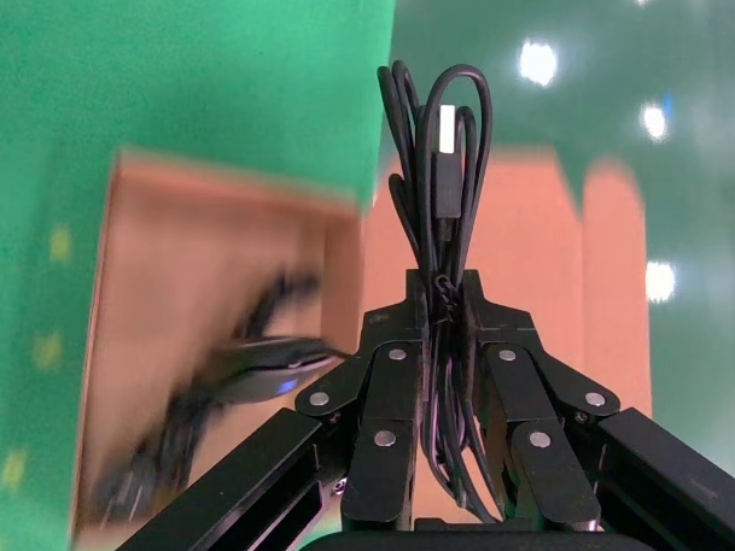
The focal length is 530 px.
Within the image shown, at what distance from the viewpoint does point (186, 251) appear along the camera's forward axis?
392 millimetres

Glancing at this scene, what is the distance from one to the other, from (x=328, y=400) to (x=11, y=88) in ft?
1.22

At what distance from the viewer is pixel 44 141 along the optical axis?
0.37 metres

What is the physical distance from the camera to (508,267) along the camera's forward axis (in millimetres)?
375

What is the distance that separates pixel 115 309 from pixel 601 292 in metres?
0.35

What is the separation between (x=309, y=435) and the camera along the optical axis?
9.3 centimetres

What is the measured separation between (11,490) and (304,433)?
338 millimetres

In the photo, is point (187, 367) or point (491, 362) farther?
point (187, 367)

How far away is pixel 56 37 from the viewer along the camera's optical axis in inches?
14.90

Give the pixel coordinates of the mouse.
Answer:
[266,370]

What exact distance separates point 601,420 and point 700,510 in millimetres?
22

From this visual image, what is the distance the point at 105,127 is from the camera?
390 millimetres

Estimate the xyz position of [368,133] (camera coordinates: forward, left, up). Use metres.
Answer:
(0.503, -0.002, 0.135)

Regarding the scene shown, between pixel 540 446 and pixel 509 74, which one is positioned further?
pixel 509 74

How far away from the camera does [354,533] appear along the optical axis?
0.07 m

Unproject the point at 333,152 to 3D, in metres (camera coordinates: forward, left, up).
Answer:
(0.481, 0.029, 0.111)

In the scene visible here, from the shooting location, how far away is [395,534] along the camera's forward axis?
0.221ft

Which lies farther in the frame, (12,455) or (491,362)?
(12,455)
